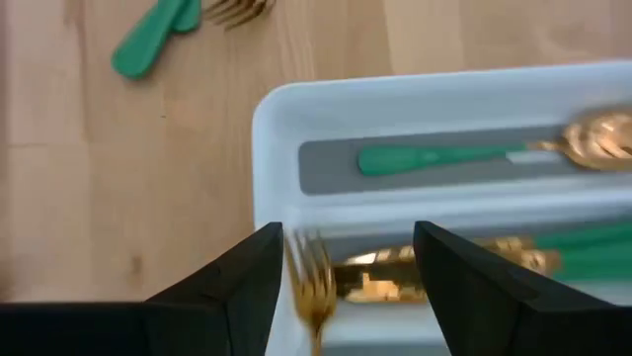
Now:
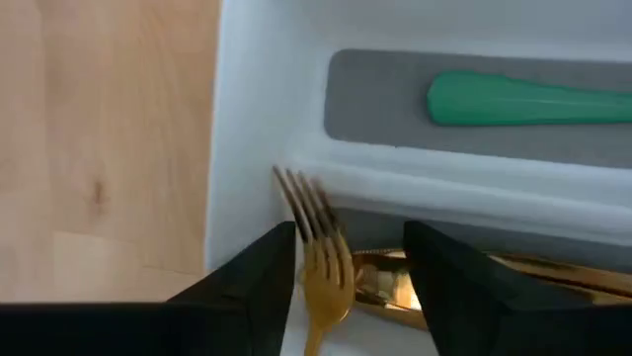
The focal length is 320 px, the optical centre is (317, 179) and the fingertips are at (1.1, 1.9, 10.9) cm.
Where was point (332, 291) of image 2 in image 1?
[319, 301]
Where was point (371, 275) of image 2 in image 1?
[348, 275]
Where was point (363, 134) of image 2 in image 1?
[326, 189]
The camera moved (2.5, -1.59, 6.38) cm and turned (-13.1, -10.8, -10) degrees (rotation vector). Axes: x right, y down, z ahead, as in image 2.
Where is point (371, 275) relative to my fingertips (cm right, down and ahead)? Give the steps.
Match in image 1: (348, 275)
Lens distortion: small
Without the rotation = (348, 275) rotated by (13.1, 10.8, 10) degrees = (397, 210)
Disparity in y = 210 - 275 = -65 px
Pixels from centre = 210 - 179 = 31 px
Depth = (focal length * move down - pixels from centre * move ahead) / disparity = (320 * (-1.59) - 31 * 6.38) / (-65) = (-508.8 - 197.78) / (-65) = -706.58 / (-65) = 10.9 cm
Right of the camera = (x - centre x) * depth / focal length = (371 - 317) * 10.9 / 320 = 1.8 cm
Down from the camera = (y - centre y) * depth / focal length = (275 - 179) * 10.9 / 320 = 3.3 cm
From the fingertips = (right, down, depth) - fingertips = (1.8, 3.3, 10.9) - (1.1, 1.9, 10.9) = (0.7, 1.4, 0.0) cm
Between the fingers? maybe
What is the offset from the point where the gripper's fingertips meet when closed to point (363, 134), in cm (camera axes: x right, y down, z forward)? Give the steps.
Match in image 1: (326, 189)
Lens distortion: small
Without the rotation = (326, 189) rotated by (13.1, 10.8, 10) degrees = (393, 121)
Disparity in x = 393 - 363 = 30 px
Pixels from centre = 393 - 317 = 76 px
Depth = (focal length * move right - pixels from centre * move ahead) / disparity = (320 * 2.5 - 76 * 6.38) / 30 = (800 - 484.88) / 30 = 315.12 / 30 = 10.5 cm
Right of the camera = (x - centre x) * depth / focal length = (363 - 317) * 10.5 / 320 = 1.5 cm
Down from the camera = (y - centre y) * depth / focal length = (134 - 179) * 10.5 / 320 = -1.5 cm
From the fingertips = (right, down, depth) - fingertips = (1.5, -1.5, 10.5) - (1.1, 1.9, 10.9) = (0.4, -3.4, -0.4) cm
Between the fingers? no
